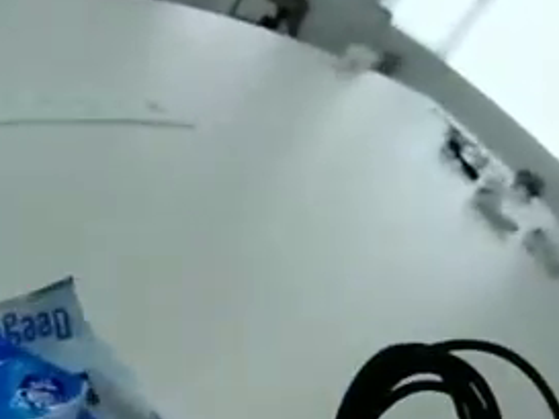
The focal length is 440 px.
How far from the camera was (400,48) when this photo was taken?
8.331 ft

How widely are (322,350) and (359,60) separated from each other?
45.23 inches

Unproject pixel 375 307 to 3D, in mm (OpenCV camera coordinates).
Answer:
(86, 87, 373)

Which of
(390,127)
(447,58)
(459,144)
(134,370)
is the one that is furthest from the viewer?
(447,58)

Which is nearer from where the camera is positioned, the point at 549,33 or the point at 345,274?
the point at 345,274

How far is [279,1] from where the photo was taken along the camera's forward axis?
269.8 cm

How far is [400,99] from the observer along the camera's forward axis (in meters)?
1.36

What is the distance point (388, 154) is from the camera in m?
0.77

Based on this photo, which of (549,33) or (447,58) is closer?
(549,33)

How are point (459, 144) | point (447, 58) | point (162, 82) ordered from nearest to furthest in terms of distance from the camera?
point (162, 82), point (459, 144), point (447, 58)

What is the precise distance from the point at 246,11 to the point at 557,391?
315.2 cm

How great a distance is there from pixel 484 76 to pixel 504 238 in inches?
70.46

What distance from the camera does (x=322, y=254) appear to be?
15.68 inches

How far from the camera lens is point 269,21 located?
291.9cm

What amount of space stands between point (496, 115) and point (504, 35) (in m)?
0.49

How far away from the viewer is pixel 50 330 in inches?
7.56

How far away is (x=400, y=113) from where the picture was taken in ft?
3.81

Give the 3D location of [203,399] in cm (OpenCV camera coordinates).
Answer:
(-4.4, 10.4, 22.2)

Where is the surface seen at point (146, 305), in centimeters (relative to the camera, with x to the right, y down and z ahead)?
(-8.3, 5.7, 25.6)

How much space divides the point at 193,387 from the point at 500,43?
2529 millimetres

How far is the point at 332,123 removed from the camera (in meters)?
0.74

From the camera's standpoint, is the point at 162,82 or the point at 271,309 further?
the point at 162,82

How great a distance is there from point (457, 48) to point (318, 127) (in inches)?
81.57
